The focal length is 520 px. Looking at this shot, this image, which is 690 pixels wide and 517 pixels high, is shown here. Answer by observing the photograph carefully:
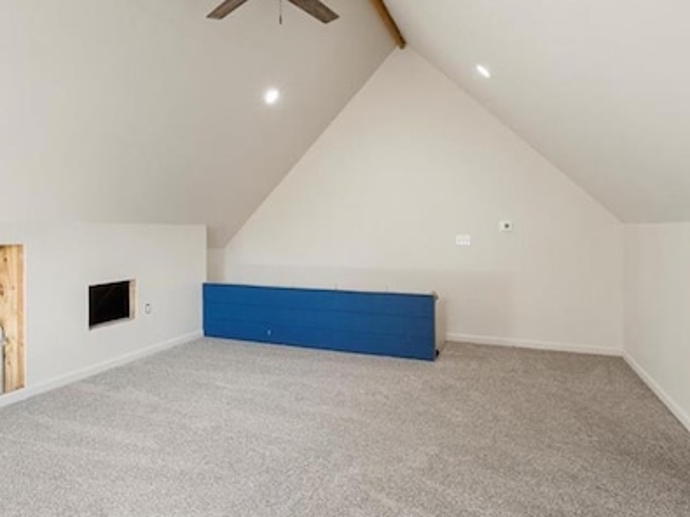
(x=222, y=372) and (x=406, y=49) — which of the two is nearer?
(x=222, y=372)

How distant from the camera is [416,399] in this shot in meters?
4.23

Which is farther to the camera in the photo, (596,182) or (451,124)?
(451,124)

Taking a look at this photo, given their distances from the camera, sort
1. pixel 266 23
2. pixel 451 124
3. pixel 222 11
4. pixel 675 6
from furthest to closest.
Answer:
pixel 451 124 → pixel 266 23 → pixel 222 11 → pixel 675 6

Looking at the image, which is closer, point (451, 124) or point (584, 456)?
point (584, 456)

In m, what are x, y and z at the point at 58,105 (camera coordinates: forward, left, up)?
(2.94, 1.74, 0.93)

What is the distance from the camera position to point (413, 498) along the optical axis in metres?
2.69

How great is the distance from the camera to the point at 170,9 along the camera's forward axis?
120 inches

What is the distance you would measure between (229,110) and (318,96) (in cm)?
146

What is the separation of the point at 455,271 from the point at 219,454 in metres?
3.93

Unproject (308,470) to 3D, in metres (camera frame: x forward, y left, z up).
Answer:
(2.93, 0.22, -1.18)

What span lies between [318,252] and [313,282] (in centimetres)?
40

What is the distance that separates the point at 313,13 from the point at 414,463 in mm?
2719

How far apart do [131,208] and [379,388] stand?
2.78 meters

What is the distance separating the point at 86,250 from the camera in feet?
14.6

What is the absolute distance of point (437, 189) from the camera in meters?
6.25

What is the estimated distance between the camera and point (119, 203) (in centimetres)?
444

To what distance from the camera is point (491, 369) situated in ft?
17.0

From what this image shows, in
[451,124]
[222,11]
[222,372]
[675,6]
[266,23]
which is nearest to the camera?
[675,6]

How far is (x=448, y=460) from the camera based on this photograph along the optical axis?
315 cm

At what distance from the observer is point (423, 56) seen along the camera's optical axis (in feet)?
20.0

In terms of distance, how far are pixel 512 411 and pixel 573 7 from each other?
2826 mm

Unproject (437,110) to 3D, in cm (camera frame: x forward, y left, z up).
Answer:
(619, -106, 174)
